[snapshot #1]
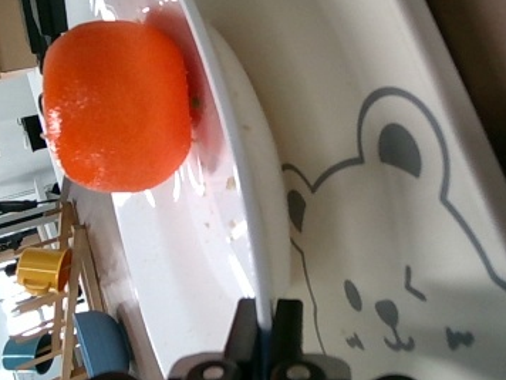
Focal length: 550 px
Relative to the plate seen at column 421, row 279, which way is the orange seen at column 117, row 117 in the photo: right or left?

left

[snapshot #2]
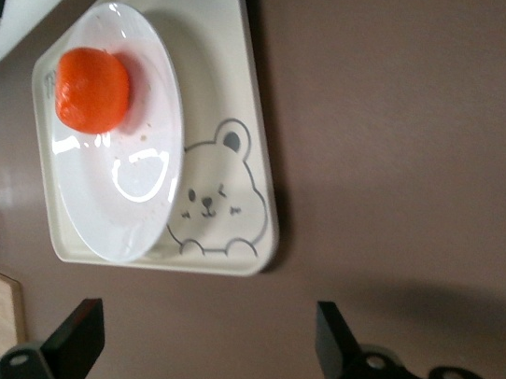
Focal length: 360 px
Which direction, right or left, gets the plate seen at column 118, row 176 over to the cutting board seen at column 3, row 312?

left

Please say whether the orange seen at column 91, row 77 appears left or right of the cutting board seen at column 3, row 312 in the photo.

right

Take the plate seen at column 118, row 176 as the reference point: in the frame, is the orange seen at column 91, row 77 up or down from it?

up

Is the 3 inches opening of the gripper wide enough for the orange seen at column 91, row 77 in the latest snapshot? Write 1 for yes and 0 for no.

1

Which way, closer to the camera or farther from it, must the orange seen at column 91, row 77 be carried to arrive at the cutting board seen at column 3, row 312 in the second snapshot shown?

farther

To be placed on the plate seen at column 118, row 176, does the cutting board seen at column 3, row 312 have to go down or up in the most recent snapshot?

up

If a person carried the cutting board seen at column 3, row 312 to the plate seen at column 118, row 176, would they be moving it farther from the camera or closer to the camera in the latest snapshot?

closer

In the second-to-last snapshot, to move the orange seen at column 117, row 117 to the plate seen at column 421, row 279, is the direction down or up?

down

